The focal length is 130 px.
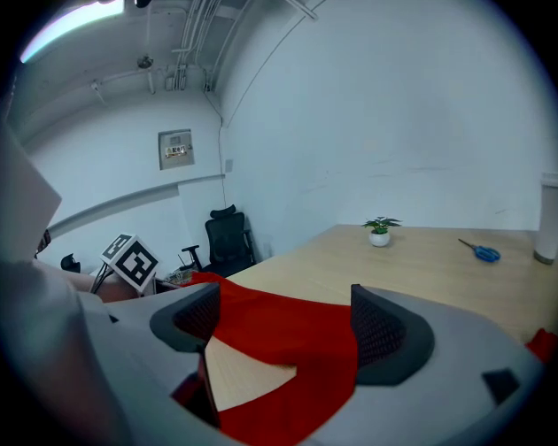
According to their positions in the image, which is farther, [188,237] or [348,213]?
[188,237]

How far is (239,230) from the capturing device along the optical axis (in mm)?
1527

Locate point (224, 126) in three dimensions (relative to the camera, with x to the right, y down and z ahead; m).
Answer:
(-0.762, -1.347, 1.550)

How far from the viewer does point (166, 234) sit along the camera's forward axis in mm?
1404

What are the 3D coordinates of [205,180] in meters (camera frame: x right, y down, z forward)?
(-0.973, -0.558, 1.616)

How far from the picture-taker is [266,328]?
0.559 ft

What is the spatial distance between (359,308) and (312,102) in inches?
34.22

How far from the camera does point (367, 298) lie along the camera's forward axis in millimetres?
78

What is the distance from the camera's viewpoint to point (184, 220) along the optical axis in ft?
5.05

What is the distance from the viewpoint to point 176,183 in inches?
55.85

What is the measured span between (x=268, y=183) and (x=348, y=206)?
0.69 metres

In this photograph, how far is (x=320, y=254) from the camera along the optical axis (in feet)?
1.34

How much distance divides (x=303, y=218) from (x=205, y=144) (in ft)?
5.57

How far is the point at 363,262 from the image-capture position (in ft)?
0.99

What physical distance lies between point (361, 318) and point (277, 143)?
1020 millimetres

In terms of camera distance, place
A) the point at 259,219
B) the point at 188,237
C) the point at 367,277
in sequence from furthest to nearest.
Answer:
1. the point at 188,237
2. the point at 259,219
3. the point at 367,277

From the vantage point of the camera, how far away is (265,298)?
247 millimetres

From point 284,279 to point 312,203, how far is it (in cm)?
56.9

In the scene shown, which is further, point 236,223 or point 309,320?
point 236,223

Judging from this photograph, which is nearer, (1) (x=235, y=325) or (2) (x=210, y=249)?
(1) (x=235, y=325)

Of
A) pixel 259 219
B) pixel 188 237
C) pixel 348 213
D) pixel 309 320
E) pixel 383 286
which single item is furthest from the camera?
pixel 188 237

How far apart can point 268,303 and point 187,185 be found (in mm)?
1819

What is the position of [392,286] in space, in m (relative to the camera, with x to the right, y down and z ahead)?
(0.214, 0.121, 0.194)
